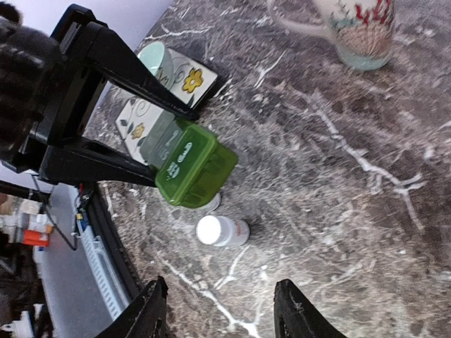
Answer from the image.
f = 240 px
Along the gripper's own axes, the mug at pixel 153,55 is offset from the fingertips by 12.1 cm to the left, 10.3 cm up and 38.8 cm forward.
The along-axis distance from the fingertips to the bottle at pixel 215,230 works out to 11.9 cm.
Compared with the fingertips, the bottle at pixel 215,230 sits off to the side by 0.4 cm to the left.
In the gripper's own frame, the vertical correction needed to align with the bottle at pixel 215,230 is 6.5 cm down.
